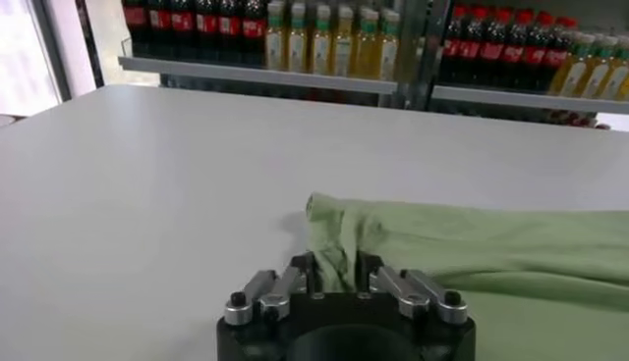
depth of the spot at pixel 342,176 0.354 m.
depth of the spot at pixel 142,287 0.206 m.
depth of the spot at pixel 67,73 1.670 m.
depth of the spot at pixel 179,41 1.001 m.
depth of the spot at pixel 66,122 0.399 m.
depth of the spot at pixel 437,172 0.383 m.
